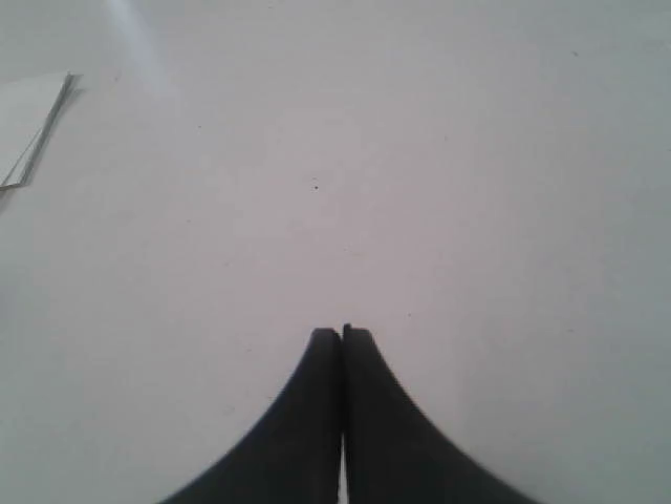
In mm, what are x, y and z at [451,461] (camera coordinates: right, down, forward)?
(15, 30, 68)

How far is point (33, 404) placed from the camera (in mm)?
249

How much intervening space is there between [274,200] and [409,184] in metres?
0.082

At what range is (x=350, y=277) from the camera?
0.265 meters

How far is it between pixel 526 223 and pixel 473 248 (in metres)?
0.032

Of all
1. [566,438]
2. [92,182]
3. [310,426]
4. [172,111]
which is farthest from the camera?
[172,111]

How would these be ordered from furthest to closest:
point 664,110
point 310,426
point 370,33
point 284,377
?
point 370,33
point 664,110
point 284,377
point 310,426

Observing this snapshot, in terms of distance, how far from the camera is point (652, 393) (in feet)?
0.668

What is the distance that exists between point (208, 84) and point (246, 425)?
291 millimetres

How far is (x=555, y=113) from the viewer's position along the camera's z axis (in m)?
0.324

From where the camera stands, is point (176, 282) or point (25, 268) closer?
point (176, 282)

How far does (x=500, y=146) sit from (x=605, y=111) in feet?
0.223

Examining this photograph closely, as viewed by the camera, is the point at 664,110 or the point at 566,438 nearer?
the point at 566,438

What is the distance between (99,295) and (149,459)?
104 millimetres

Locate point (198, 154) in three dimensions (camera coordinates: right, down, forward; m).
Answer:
(-0.094, -0.051, 0.359)

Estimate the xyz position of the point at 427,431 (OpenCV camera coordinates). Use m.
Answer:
(0.014, 0.030, 0.077)

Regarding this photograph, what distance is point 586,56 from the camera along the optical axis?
14.20 inches

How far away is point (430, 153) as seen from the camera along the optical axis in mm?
319

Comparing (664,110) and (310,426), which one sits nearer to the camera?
(310,426)

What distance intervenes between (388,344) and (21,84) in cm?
42.5

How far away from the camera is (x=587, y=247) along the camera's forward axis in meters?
0.253

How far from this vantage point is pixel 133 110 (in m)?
0.413

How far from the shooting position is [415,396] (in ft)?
0.716
